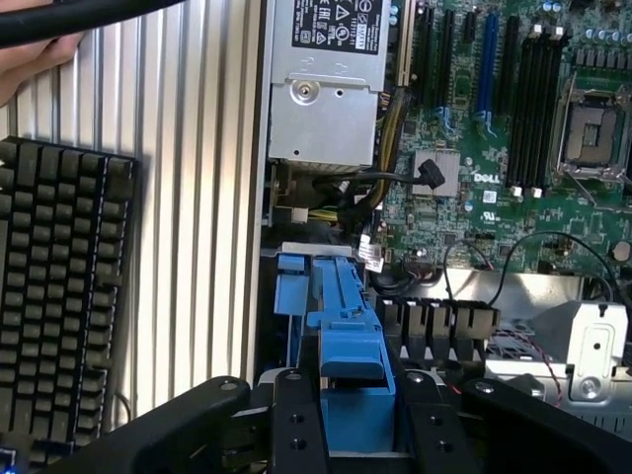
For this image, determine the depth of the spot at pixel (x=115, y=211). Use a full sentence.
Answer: The photo places the spot at pixel (x=115, y=211) at a depth of 0.360 m.
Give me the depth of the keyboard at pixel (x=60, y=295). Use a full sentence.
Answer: The keyboard at pixel (x=60, y=295) lies at roughly 0.365 m from the camera.
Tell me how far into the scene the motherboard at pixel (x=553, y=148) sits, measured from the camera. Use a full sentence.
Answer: From the lens, the motherboard at pixel (x=553, y=148) is about 0.382 m away.
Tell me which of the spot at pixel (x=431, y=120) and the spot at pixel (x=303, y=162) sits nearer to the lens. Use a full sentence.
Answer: Comparing the spot at pixel (x=431, y=120) and the spot at pixel (x=303, y=162), the smaller distance from the camera belongs to the spot at pixel (x=303, y=162).
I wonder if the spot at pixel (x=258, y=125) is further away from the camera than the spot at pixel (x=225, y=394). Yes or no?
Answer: Yes.
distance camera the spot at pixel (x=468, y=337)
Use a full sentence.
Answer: Along the camera's viewing axis, the spot at pixel (x=468, y=337) is 0.325 m out.
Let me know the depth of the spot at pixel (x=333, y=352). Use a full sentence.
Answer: The spot at pixel (x=333, y=352) has a depth from the camera of 0.114 m.
